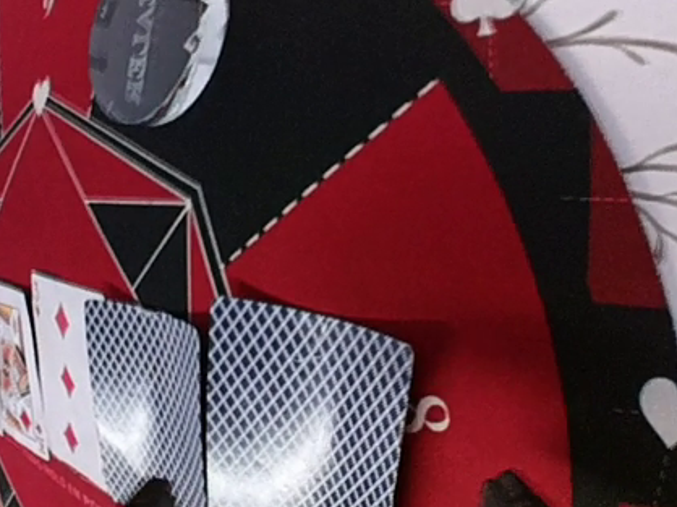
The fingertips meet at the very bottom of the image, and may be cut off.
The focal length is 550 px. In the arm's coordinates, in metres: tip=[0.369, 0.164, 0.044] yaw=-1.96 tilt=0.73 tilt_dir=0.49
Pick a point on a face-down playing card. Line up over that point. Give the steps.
Face-down playing card: at (308, 389)
Going straight down, the gripper lands at: (397, 454)
Offset right in the image ≈ -0.028 m
Offset up in the image ≈ 0.010 m
Image right, in the arm's axes = (cos(yaw), sin(yaw)) = (cos(-1.96), sin(-1.96)) = (-0.379, -0.925)
Image up, in the arm's axes = (-sin(yaw), cos(yaw)) = (0.925, -0.379)
Move = offset right · image right + offset up · image up = -0.028 · (-0.379, -0.925) + 0.010 · (0.925, -0.379) = (0.020, 0.022) m
Goal = tip + move = (0.369, 0.164) + (0.020, 0.022) = (0.389, 0.186) m
Length of the move = √(0.020² + 0.022²) = 0.030 m
Lined up already (within 0.02 m)? 0.030 ≥ 0.02, so no
